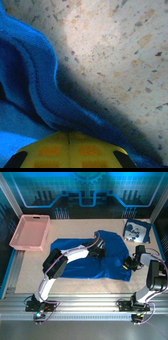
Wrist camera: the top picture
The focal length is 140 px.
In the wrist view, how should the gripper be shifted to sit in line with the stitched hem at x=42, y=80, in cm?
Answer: left 1.4cm and up 4.3cm
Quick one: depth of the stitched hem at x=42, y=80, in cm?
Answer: approximately 7.1cm
